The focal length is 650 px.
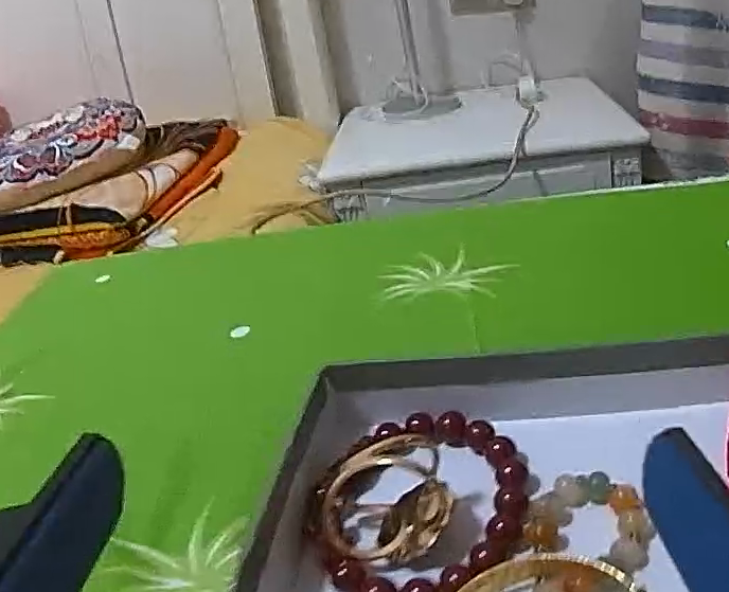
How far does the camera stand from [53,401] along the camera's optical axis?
307 mm

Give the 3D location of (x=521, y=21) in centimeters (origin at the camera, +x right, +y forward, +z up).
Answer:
(31.6, 120.9, 55.0)

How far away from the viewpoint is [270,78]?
1.283m

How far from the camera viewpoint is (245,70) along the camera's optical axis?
4.195 feet

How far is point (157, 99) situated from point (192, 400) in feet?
3.925

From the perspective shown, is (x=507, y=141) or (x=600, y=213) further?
(x=507, y=141)

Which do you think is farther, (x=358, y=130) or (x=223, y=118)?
(x=223, y=118)

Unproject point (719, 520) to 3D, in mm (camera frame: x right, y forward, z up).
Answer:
(53, 84, -35)

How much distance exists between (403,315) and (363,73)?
42.38 inches

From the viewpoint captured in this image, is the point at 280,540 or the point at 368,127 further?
the point at 368,127

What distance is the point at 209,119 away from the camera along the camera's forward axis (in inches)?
52.74

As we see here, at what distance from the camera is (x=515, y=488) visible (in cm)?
19.8

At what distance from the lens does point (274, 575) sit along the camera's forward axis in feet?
0.587

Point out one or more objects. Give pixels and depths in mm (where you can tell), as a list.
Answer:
- white nightstand (482, 157): 952 mm
- green cartoon-print cloth (344, 326): 323 mm
- dark red bead bracelet (509, 485)
- shallow grey-rimmed tray (652, 353): 218 mm
- striped curtain (705, 61): 872 mm

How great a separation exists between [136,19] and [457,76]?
690mm

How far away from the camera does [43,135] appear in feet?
3.447

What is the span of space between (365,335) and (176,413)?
0.316ft

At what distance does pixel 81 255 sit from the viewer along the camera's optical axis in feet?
3.035
